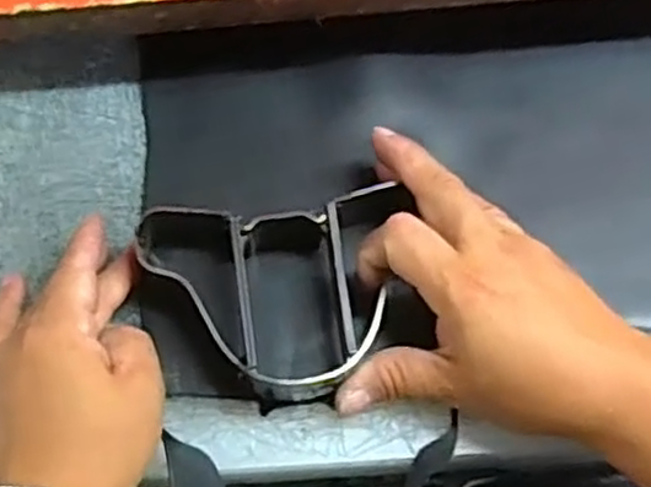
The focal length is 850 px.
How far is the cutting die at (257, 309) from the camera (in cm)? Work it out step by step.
Edges: (145, 211), (414, 209)
Physical span ≈ 12.4 cm
Span in the image = √((414 − 145)² + (211 − 209)²) = 269 px
Distance from the camera = focal length × physical span ÷ span in the image = 850 × 12.4 ÷ 269 = 39.2 cm
